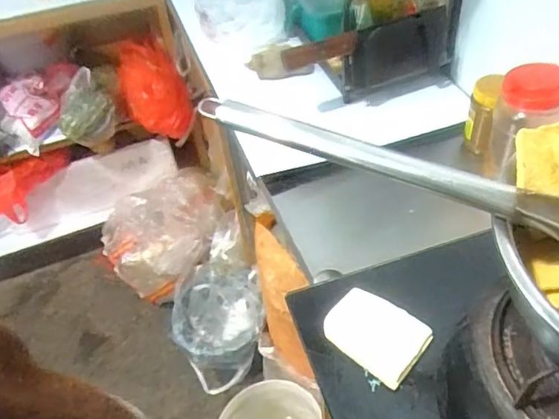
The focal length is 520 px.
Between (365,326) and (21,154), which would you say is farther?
(21,154)

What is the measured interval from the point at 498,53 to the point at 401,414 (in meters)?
0.81

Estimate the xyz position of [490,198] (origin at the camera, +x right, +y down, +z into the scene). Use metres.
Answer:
(0.151, -0.008, 0.357)

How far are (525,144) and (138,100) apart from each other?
104.4cm

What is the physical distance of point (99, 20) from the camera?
4.005ft

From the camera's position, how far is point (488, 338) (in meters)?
0.45

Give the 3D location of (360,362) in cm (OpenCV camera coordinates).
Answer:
(7.1, 13.3, 44.8)

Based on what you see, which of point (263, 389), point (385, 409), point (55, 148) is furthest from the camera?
point (55, 148)

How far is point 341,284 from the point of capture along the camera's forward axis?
1.626ft

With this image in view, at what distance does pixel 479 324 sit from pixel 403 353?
0.08m

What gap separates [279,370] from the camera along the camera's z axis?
116.7 cm

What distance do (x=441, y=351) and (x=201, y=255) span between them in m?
0.93

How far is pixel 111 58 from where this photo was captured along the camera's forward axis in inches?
50.66

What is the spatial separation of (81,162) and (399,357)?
114.7 centimetres

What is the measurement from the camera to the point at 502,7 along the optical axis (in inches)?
34.07

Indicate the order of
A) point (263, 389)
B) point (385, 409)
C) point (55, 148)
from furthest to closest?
point (55, 148), point (263, 389), point (385, 409)

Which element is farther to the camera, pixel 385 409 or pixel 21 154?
pixel 21 154

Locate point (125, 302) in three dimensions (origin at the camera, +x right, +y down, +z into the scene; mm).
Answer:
(-401, 246, 1424)

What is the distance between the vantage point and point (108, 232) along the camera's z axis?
4.619 feet

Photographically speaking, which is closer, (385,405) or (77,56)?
(385,405)

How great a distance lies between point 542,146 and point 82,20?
111.2 cm

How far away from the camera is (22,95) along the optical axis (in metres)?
1.30

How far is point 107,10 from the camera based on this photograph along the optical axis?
1.21m
